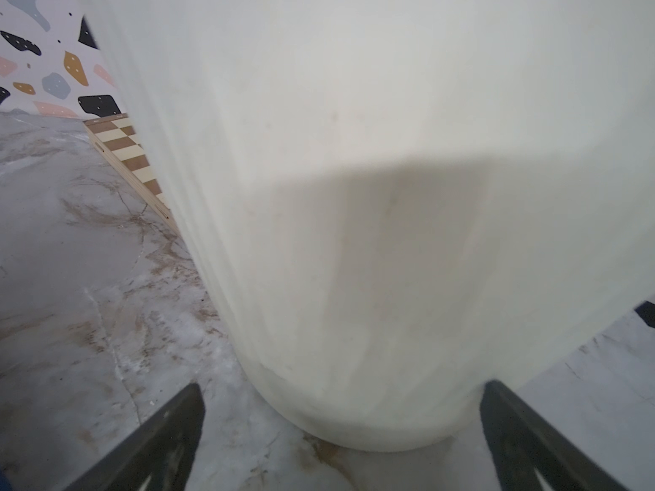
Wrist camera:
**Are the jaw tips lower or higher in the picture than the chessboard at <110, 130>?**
The jaw tips are lower in the picture.

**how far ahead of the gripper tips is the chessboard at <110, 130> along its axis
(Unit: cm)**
For the fingertips to be even with the chessboard at <110, 130>, the arm must advance 27.8 cm.

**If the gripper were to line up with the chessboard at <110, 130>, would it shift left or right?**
For alignment with the chessboard at <110, 130>, the direction of travel is left.

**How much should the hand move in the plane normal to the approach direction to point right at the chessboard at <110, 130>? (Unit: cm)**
The alignment correction needed for the chessboard at <110, 130> in the tool frame is 27.4 cm left and 4.3 cm up.

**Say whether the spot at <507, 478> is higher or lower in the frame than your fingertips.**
In the frame, the spot at <507, 478> appears lower than the fingertips.

